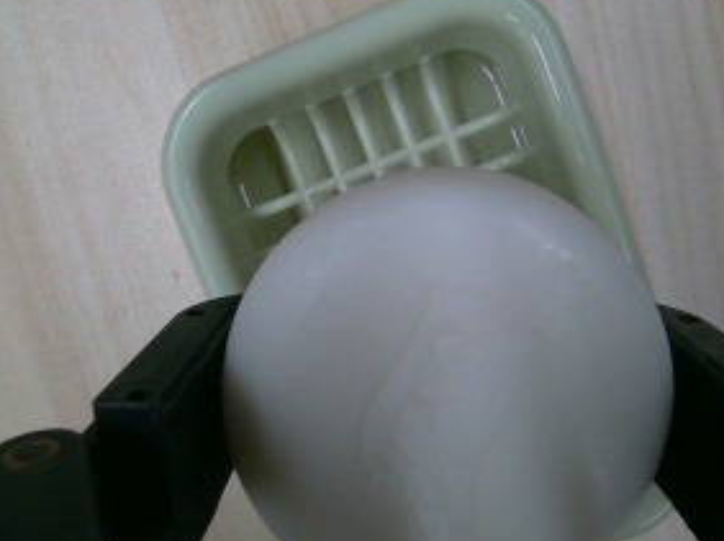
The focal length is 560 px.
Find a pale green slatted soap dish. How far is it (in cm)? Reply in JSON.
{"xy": [219, 124], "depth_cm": 11.2}
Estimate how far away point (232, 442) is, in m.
0.08
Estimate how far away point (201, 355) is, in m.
0.08
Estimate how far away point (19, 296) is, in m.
0.15
